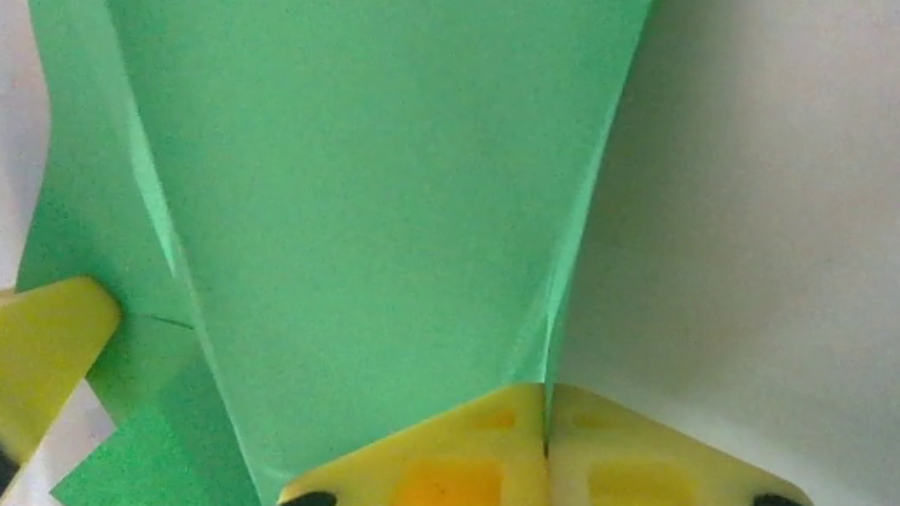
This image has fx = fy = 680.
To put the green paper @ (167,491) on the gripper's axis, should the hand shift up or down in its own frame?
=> down
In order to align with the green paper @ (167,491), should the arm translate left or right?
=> left
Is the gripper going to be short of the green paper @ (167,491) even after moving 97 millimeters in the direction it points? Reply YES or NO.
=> NO
